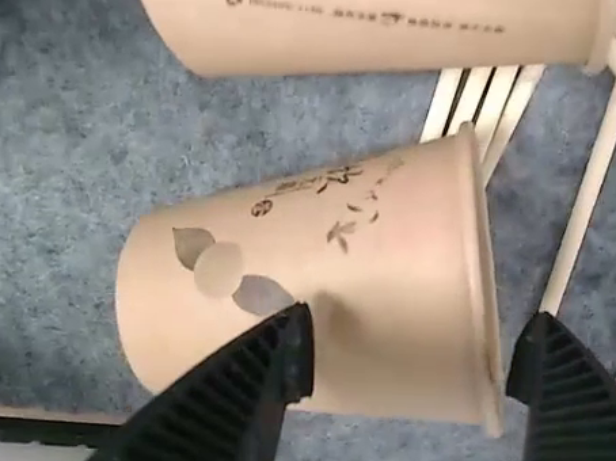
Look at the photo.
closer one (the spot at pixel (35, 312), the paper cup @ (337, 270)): The paper cup @ (337, 270).
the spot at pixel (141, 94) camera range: 7.1 inches.
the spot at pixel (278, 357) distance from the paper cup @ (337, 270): 1.4 inches.
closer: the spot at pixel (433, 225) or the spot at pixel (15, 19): The spot at pixel (433, 225).
